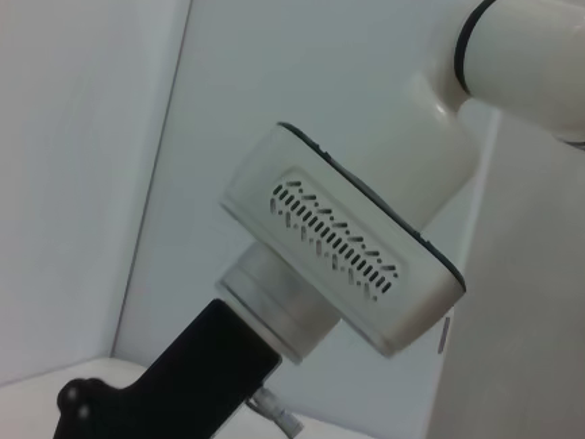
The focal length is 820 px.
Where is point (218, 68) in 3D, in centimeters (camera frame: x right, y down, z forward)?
(-9.1, -18.6, 100.3)

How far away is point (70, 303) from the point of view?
914 millimetres

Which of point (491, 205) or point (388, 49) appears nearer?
point (388, 49)

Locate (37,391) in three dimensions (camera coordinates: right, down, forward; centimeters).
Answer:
(-25.9, 17.4, 83.7)

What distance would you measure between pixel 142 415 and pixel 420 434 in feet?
2.021

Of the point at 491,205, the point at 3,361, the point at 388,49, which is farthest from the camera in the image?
the point at 491,205

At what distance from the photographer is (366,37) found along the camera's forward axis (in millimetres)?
958

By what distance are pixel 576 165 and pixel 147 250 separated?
1.122 meters

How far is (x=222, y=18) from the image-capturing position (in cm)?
100.0

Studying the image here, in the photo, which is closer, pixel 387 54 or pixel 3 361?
pixel 3 361

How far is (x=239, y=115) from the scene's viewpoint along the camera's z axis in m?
0.999

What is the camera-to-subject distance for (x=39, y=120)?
76.4 cm

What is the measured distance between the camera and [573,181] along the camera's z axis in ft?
5.930

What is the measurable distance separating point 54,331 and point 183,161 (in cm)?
26.1

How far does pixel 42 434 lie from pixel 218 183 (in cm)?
39.1

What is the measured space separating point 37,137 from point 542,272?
1319 mm

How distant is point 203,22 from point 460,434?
118.8 cm

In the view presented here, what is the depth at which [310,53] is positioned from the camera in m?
0.975

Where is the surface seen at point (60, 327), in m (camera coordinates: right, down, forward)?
(-0.256, 0.119, 0.905)

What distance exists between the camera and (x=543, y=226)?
1.806m

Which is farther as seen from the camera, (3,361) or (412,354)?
(412,354)

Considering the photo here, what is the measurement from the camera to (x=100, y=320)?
3.273 feet

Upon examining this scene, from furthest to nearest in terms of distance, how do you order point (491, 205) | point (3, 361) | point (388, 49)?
point (491, 205) > point (388, 49) > point (3, 361)
